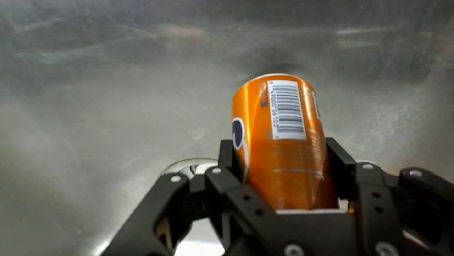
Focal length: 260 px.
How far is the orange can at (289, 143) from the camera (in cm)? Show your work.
True span ≈ 5.2 cm
Endpoints: (234, 155), (324, 136)
Span in pixels = sqrt((324 - 234)^2 + (155 - 136)^2) = 92 px
Distance = focal length * true span / span in pixels = 260 * 5.2 / 92 = 14.7 cm
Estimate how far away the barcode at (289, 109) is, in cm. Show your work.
True span ≈ 1.8 cm
Endpoints: (270, 112), (301, 108)
Span in pixels = sqrt((301 - 270)^2 + (112 - 108)^2) = 31 px
Distance = focal length * true span / span in pixels = 260 * 1.8 / 31 = 15.1 cm
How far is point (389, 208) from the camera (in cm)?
8.6
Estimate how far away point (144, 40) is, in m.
0.180
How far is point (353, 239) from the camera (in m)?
0.081
